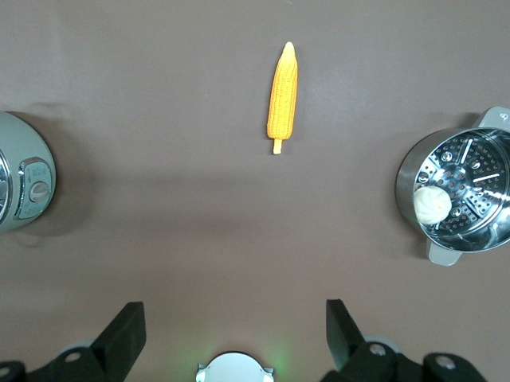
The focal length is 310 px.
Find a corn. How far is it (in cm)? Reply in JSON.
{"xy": [282, 105], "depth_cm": 57.9}
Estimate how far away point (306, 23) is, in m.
0.58
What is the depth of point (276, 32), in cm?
58.9
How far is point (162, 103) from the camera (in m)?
0.62
